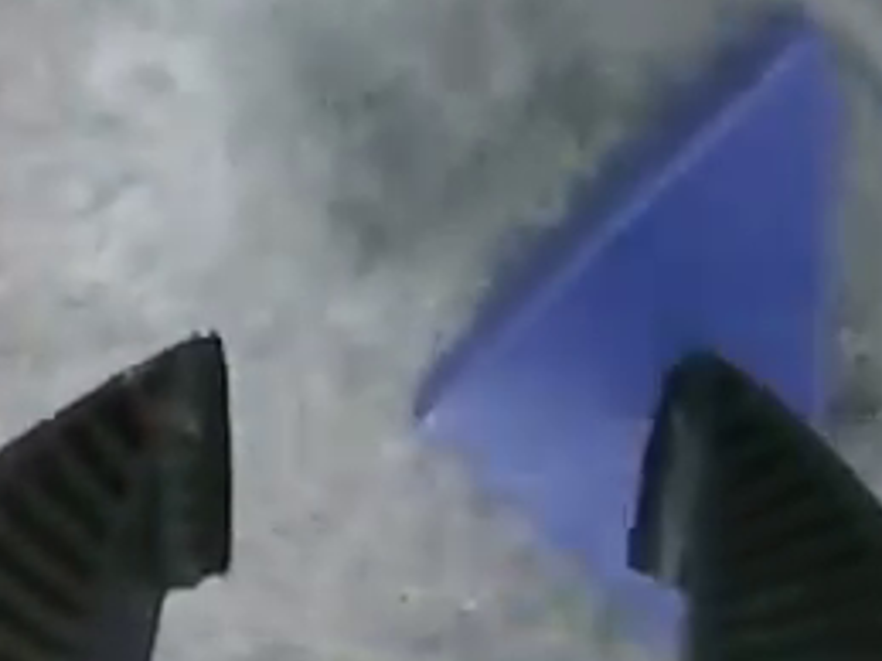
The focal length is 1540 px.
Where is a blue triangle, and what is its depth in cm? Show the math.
Position in the image: (703, 247)
Endpoints: (532, 524), (841, 178)
Span in pixels = √((841 - 532)² + (524 - 178)²) = 464 px
Actual span ≈ 4.1 cm
Distance = focal length × actual span / span in pixels = 1540 × 4.1 / 464 = 13.6 cm
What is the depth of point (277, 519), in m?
0.146
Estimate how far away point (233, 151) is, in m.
0.131
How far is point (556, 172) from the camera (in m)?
0.131
